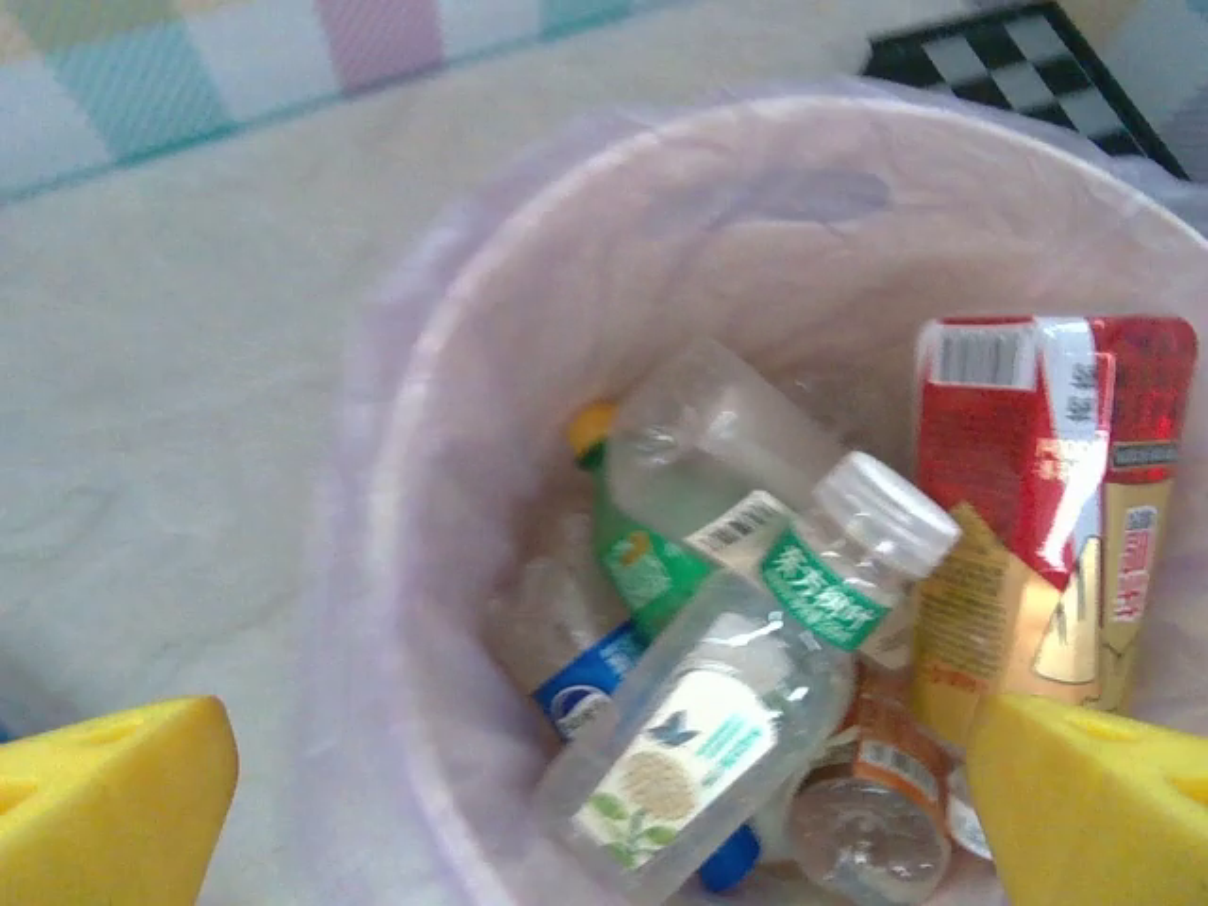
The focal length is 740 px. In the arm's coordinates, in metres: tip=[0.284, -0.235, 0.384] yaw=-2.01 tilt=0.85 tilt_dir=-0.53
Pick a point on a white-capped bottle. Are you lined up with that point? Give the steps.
White-capped bottle: pixel (755, 661)
Spot straight below the gripper: (541, 752)
Gap right in the image ≈ 0.061 m
Gap up in the image ≈ 0.024 m
Image right, in the arm's axes = (cos(yaw), sin(yaw)) = (cos(-2.01), sin(-2.01)) = (-0.425, -0.905)
Image up, in the arm's axes = (-sin(yaw), cos(yaw)) = (0.905, -0.425)
Move = gap right × image right + gap up × image up = 0.061 × (-0.425, -0.905) + 0.024 × (0.905, -0.425) = (-0.004, -0.065) m
New position = tip + move = (0.284, -0.235) + (-0.004, -0.065) = (0.280, -0.300) m
Distance to move = √((-0.004)² + (-0.065)²) = 0.065 m
Lined up (within 0.02 m)? 0.065 ≥ 0.02, so no
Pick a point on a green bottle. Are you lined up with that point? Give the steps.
Green bottle: pixel (631, 557)
Spot straight below the gripper: (541, 752)
Gap right in the image ≈ 0.034 m
Gap up in the image ≈ 0.072 m
Image right, in the arm's axes = (cos(yaw), sin(yaw)) = (cos(-2.01), sin(-2.01)) = (-0.425, -0.905)
Image up, in the arm's axes = (-sin(yaw), cos(yaw)) = (0.905, -0.425)
Move = gap right × image right + gap up × image up = 0.034 × (-0.425, -0.905) + 0.072 × (0.905, -0.425) = (0.051, -0.061) m
New position = tip + move = (0.284, -0.235) + (0.051, -0.061) = (0.335, -0.296) m
Distance to move = √(0.051² + (-0.061)²) = 0.080 m
Lined up (within 0.02 m)? 0.080 ≥ 0.02, so no
